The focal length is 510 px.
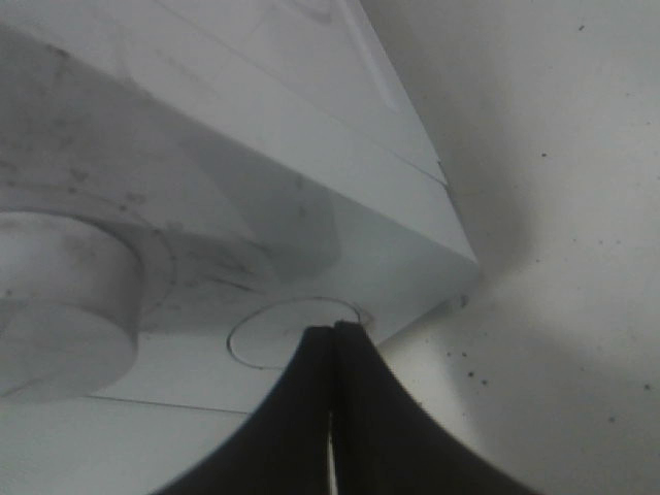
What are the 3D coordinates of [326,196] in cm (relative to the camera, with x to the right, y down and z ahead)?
(-0.1, -0.6, 9.9)

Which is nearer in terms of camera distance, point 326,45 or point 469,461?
point 469,461

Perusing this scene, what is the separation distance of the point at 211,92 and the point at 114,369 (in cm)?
5.4

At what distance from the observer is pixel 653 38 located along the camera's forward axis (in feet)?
0.468

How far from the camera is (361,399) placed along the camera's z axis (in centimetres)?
8.4

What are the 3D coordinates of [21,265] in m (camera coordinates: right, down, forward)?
(-0.048, 0.006, 0.080)

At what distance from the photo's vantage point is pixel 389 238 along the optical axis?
11.4 centimetres

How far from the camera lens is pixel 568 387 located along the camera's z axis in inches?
5.05

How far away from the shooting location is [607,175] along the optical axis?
0.456ft

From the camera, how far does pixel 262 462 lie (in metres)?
0.066

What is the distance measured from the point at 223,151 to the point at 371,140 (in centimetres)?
5.3

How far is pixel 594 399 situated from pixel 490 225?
5.6cm

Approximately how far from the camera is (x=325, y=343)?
0.104 m

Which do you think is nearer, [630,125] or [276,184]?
[276,184]

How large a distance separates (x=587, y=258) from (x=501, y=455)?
0.183ft

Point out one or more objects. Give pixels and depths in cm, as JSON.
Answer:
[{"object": "big knob", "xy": [62, 300], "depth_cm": 8.1}]

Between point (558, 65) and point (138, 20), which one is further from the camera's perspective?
point (558, 65)

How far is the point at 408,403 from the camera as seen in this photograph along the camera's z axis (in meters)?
0.083
